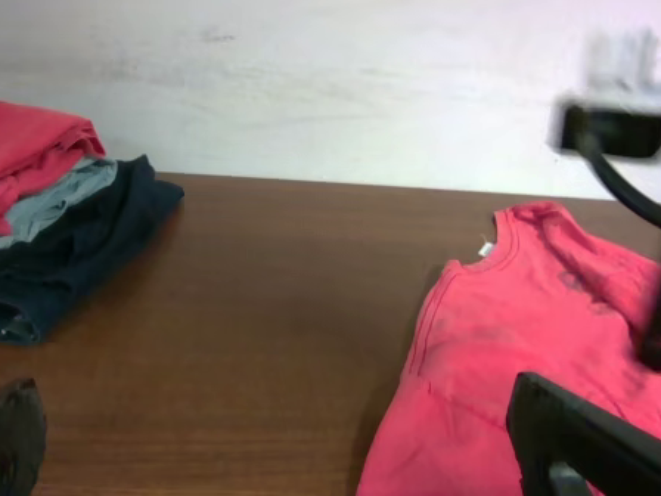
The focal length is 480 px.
Q: If I'm looking through this camera, how far away is the grey garment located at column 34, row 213 (inches)?
A: 15.7in
Q: Please say if the grey garment is on the left or right of the tool.
A: Left
